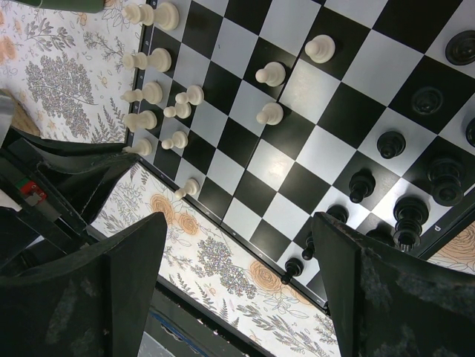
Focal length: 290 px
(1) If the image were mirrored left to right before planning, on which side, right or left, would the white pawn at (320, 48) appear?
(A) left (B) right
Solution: (A) left
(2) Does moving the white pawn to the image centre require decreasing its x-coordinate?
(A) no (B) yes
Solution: (B) yes
